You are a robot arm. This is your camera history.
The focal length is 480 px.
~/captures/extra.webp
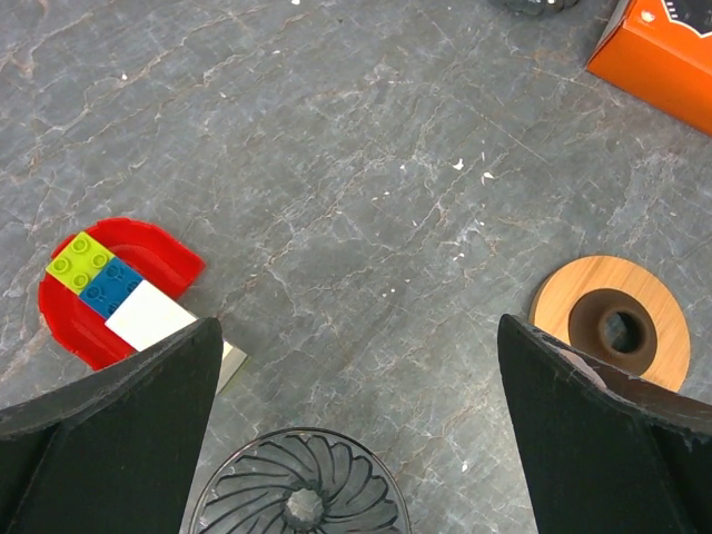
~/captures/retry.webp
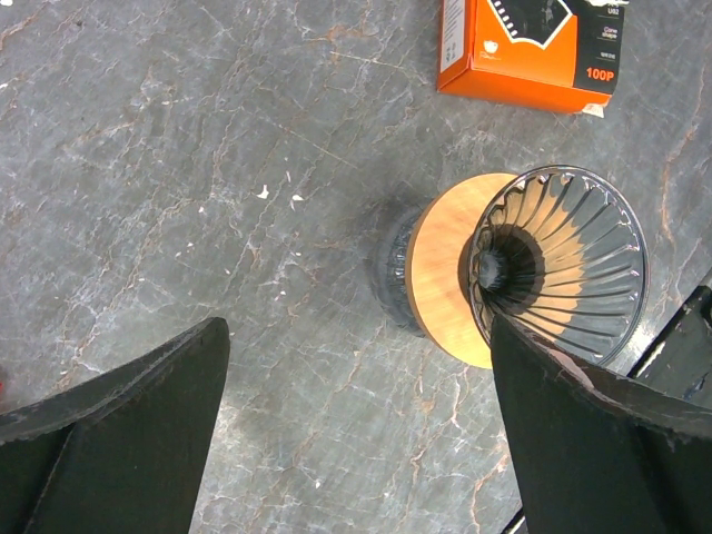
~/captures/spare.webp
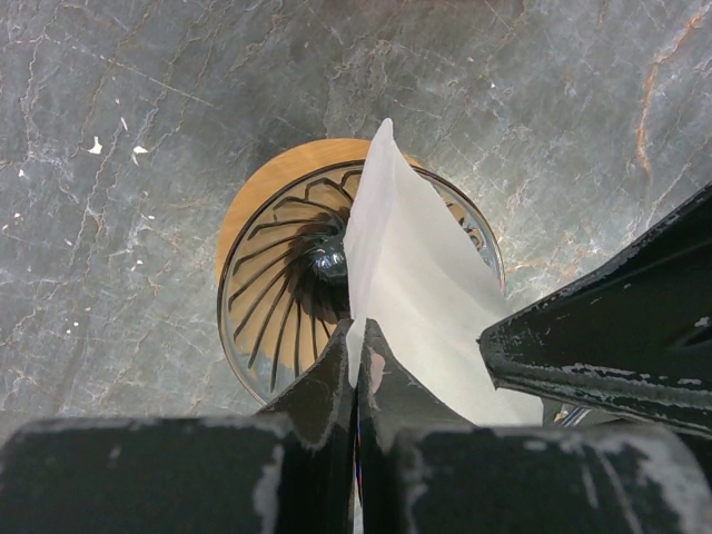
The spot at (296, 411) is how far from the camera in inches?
3.1 inches.
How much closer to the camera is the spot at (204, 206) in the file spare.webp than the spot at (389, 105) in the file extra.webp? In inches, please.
3.2 inches.
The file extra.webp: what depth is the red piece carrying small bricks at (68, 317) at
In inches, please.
12.3 inches.
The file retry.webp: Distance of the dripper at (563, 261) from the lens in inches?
11.3 inches.
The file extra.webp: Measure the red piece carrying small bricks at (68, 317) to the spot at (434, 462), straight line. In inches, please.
10.2 inches.
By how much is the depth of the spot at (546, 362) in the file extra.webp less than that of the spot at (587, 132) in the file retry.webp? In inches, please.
12.9 inches.
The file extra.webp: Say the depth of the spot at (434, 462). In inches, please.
12.9 inches.
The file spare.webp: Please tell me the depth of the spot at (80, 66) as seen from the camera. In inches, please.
11.0 inches.
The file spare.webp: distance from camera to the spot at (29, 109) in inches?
11.1 inches.
